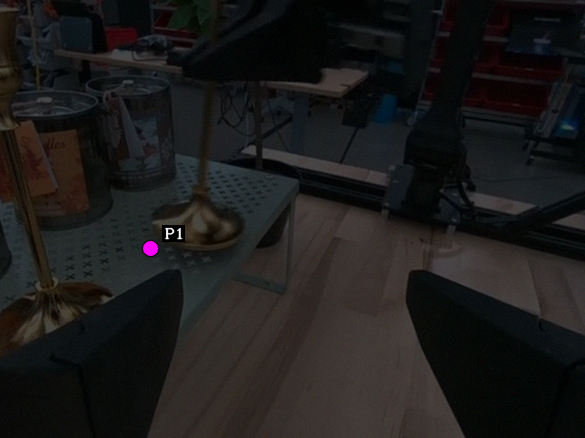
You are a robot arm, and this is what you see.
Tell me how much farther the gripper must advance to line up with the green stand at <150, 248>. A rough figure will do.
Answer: 17 centimeters
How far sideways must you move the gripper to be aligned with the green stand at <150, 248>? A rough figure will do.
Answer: left: 9 centimeters
